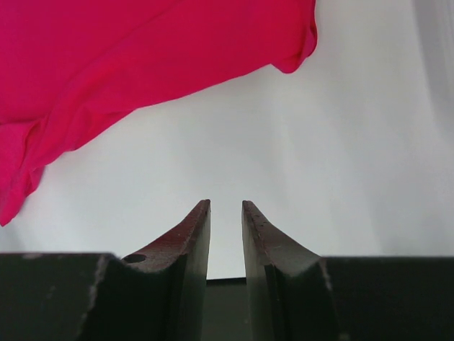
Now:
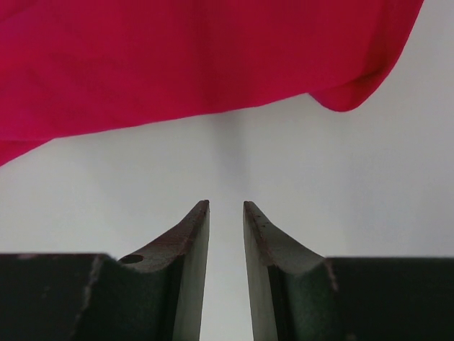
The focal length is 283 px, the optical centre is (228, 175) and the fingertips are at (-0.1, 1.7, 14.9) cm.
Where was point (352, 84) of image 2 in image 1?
[293, 56]
